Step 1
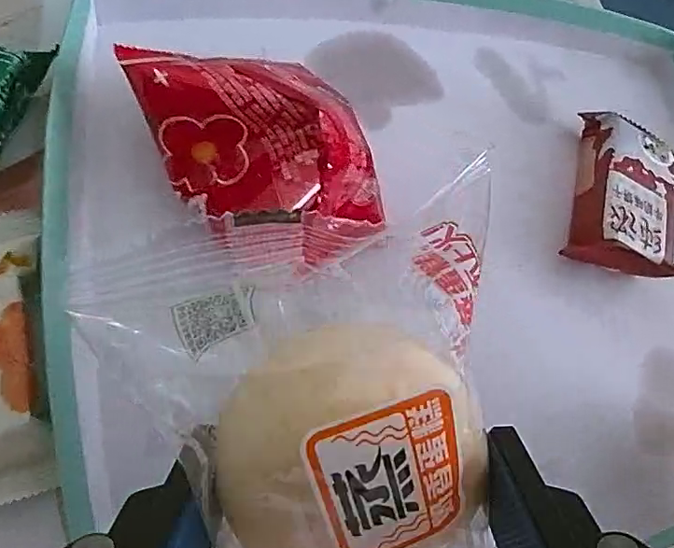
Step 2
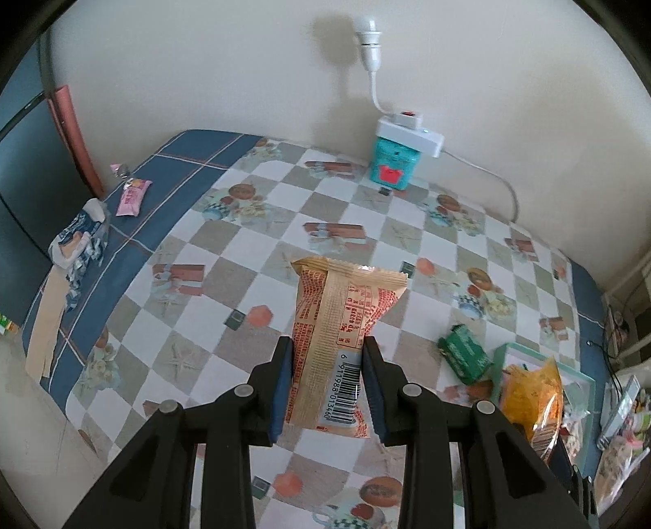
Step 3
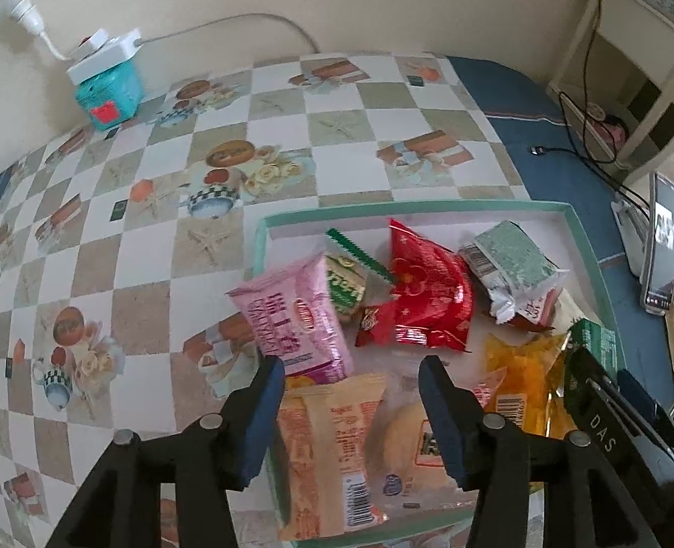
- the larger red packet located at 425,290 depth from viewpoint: 8 in
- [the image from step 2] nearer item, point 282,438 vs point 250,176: point 282,438
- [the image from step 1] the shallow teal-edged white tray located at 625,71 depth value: 10 in
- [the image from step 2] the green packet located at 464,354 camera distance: 10 in
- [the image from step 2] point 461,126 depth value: 14 in
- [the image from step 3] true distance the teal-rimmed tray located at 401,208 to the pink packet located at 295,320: 5 in
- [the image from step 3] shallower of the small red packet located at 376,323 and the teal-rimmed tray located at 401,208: the small red packet
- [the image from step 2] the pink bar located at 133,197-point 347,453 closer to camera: point 347,453
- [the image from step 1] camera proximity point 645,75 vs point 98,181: point 98,181
